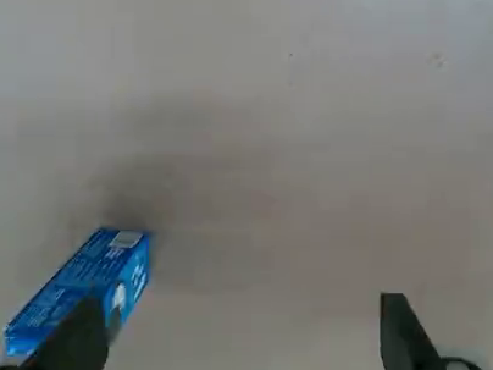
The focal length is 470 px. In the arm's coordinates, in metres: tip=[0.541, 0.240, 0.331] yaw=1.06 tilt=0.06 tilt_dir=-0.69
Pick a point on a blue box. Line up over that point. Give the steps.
Blue box: at (109, 266)
Going straight down, the gripper lands at: (268, 133)
Offset right in the image ≈ -0.141 m
Offset up in the image ≈ -0.106 m
Image right, in the arm's axes = (cos(yaw), sin(yaw)) = (cos(1.06), sin(1.06)) = (0.489, 0.872)
Image up, in the arm's axes = (-sin(yaw), cos(yaw)) = (-0.872, 0.489)
Move = offset right · image right + offset up · image up = -0.141 · (0.489, 0.872) + (-0.106) · (-0.872, 0.489) = (0.023, -0.175) m
New position = tip + move = (0.541, 0.240) + (0.023, -0.175) = (0.564, 0.065) m
Distance to move = √(0.023² + (-0.175)²) = 0.177 m
Lined up to begin with (within 0.02 m)? 0.177 ≥ 0.02, so no
